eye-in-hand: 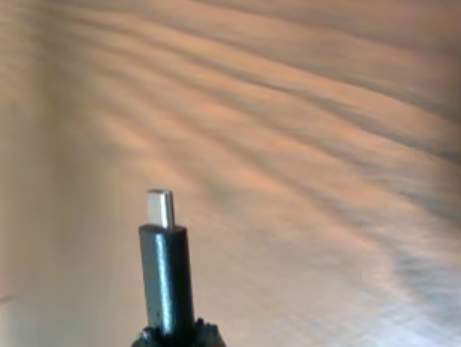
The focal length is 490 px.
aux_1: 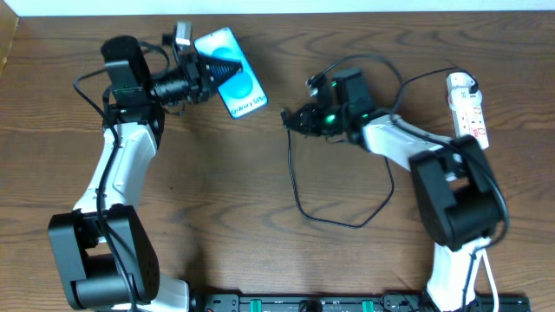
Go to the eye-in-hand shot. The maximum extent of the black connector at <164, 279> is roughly 28 millimeters.
